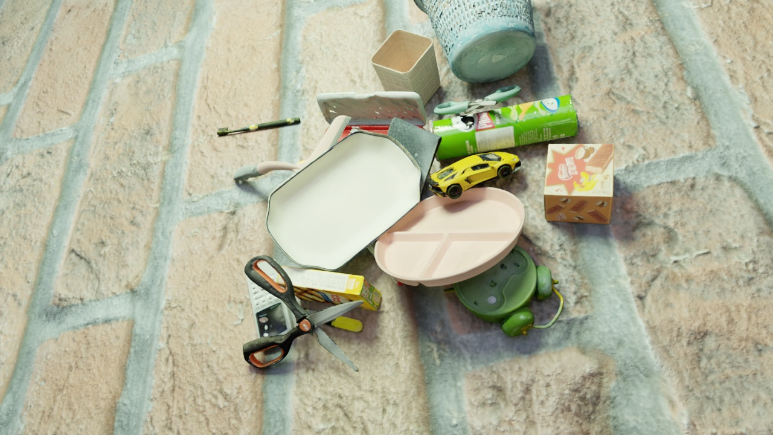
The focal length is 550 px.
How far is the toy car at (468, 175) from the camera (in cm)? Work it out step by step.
Edge pixels: (431, 191), (516, 155)
True size across the view ≈ 14.8 cm
Apparent size = √((516 − 431)² + (191 − 155)²) = 92 px
Depth = focal length × true size ÷ apparent size = 550 × 14.8 ÷ 92 = 88.5 cm
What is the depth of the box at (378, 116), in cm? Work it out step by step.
Edge pixels: (323, 116), (425, 112)
True size across the view ≈ 18.1 cm
Apparent size = √((425 − 323)² + (116 − 112)²) = 102 px
Depth = focal length × true size ÷ apparent size = 550 × 18.1 ÷ 102 = 97.6 cm
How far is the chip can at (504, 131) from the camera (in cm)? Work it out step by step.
Edge pixels: (441, 140), (577, 115)
True size across the view ≈ 23.0 cm
Apparent size = √((577 − 441)² + (140 − 115)²) = 138 px
Depth = focal length × true size ÷ apparent size = 550 × 23.0 ÷ 138 = 91.7 cm
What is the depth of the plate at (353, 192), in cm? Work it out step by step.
Edge pixels: (281, 250), (405, 149)
True size across the view ≈ 25.3 cm
Apparent size = √((405 − 281)² + (250 − 149)²) = 160 px
Depth = focal length × true size ÷ apparent size = 550 × 25.3 ÷ 160 = 87.0 cm
